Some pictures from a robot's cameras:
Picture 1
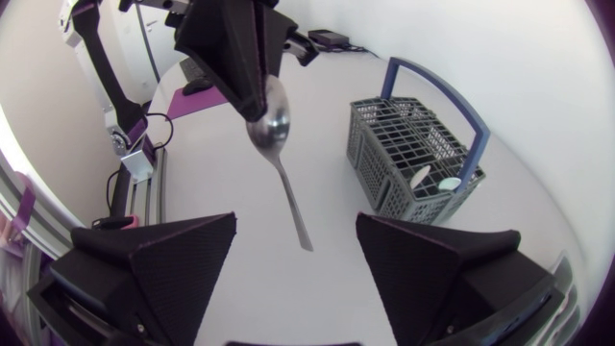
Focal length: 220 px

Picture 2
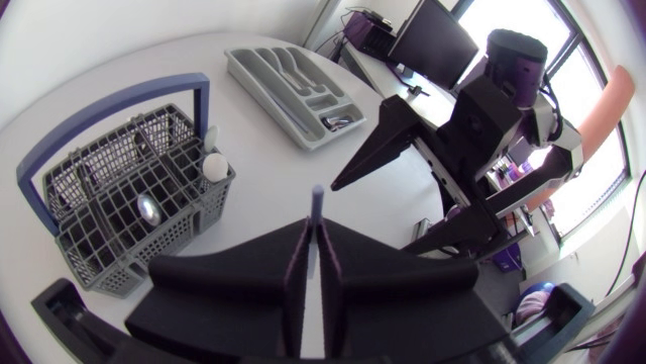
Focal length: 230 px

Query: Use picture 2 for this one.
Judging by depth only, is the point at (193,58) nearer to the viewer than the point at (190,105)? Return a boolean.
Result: False
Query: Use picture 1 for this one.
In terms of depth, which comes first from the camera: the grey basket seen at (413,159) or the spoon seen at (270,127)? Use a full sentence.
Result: Of the spoon seen at (270,127) and the grey basket seen at (413,159), the one nearer the lens is the spoon.
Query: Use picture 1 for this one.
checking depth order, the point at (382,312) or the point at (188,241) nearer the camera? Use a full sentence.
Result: Checking the point at (382,312) against the point at (188,241), the one with less depth is the point at (188,241).
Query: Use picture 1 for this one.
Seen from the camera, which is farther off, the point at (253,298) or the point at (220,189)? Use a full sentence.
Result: Of the pair the point at (253,298) and the point at (220,189), the one farther out is the point at (220,189).
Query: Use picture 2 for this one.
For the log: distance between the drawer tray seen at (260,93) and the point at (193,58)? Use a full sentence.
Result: Taking depth into account, the drawer tray seen at (260,93) and the point at (193,58) are 26.6 cm apart.
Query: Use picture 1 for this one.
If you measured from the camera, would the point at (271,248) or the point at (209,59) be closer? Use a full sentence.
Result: Of the point at (271,248) and the point at (209,59), nearest the camera position is the point at (209,59).
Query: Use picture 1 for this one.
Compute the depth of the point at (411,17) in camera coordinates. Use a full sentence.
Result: The camera sees the point at (411,17) at a depth of 61.7 cm.
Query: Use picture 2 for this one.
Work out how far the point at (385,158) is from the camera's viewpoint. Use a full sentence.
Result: Judging by eye, the point at (385,158) is 19.2 cm from the camera.
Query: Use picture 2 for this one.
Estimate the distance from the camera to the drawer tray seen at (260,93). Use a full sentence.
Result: From where the picture was taken, the drawer tray seen at (260,93) is about 48.5 cm away.
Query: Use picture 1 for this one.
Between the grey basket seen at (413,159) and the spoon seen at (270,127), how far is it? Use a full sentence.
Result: Going straight from the spoon seen at (270,127) to the grey basket seen at (413,159) covers 23.1 cm.
